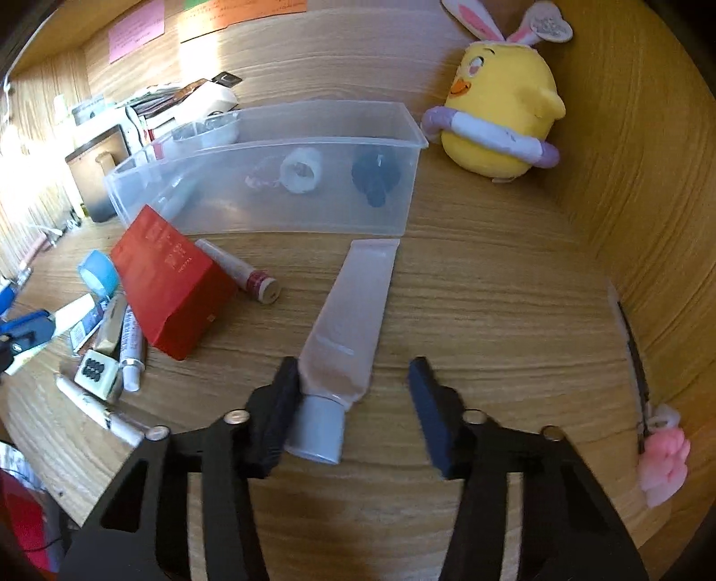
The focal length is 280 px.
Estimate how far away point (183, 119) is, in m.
0.27
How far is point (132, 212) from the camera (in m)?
0.18
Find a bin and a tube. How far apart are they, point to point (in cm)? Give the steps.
Bin: pixel (278, 148), depth: about 14.4 cm
Tube: pixel (353, 313), depth: about 14.4 cm
Gap in the image plane: about 10.7 cm
Depth gap = 14.4 - 14.4 = 0.0 cm
Distance = sqrt(gap in the image plane^2 + depth gap^2) = sqrt(10.7^2 + 0.0^2) = 10.7 cm
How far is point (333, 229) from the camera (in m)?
0.20
